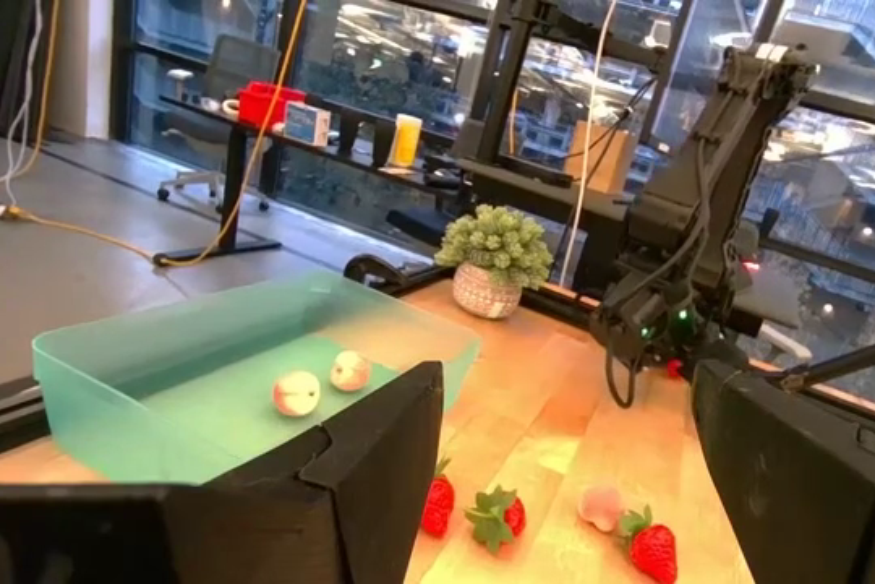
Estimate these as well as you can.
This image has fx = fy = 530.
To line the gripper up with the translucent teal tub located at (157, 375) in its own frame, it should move 27 cm left and 13 cm down.
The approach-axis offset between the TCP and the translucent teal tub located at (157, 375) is 24 cm.
